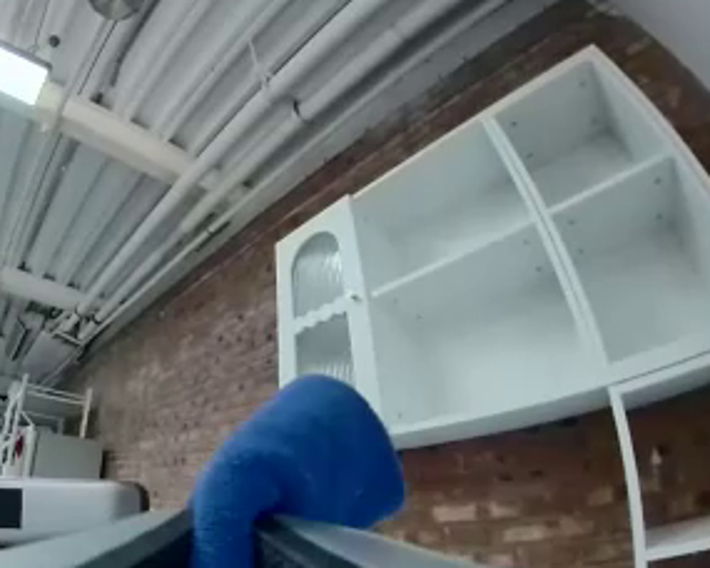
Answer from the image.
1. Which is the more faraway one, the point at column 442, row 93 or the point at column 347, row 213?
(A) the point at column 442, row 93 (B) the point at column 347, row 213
A
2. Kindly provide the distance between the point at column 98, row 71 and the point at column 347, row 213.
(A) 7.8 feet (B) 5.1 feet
B
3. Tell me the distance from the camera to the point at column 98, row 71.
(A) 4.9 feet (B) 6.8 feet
A
